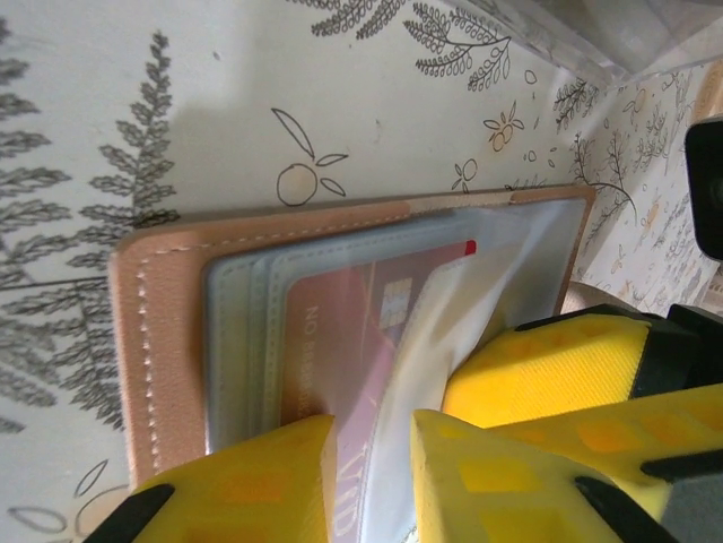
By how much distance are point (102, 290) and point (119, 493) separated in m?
0.04

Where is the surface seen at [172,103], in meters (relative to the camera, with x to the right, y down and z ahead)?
(-0.027, -0.023, 0.061)

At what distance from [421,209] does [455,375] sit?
0.193ft

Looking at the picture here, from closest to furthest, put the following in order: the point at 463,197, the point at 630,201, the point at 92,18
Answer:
1. the point at 92,18
2. the point at 463,197
3. the point at 630,201

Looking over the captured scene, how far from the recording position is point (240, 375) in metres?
0.08

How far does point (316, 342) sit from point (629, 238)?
0.686 feet

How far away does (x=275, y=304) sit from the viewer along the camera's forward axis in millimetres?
76

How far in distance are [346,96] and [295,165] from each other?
0.02m

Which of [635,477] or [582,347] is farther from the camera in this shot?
[582,347]

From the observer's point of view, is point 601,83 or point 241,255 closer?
point 241,255

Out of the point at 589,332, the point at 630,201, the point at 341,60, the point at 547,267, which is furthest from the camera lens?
the point at 630,201

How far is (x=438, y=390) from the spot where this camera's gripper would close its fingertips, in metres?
0.04

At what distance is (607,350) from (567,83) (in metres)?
0.08

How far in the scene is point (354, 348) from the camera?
95mm

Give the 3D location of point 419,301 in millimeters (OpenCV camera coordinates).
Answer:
(13, 7, 107)

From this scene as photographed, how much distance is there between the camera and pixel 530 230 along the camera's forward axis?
5.40 inches

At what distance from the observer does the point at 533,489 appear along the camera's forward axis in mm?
60

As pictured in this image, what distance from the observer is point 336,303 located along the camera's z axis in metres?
0.09

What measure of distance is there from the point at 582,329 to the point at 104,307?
12.8 centimetres

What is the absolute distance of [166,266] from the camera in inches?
2.53

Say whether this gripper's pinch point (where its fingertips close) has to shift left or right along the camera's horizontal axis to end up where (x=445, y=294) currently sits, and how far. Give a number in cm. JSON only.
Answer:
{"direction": "right", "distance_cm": 1.9}

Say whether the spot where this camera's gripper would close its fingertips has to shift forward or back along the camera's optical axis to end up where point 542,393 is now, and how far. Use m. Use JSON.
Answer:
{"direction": "forward", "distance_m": 0.037}

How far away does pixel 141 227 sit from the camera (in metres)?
0.06

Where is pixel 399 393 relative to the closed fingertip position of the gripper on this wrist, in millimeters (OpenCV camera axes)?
(7, -3, 22)

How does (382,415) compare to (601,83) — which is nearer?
(382,415)

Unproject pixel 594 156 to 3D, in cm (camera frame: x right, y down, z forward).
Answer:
(8.5, -4.3, 16.2)

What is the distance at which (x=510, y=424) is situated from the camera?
0.10 m
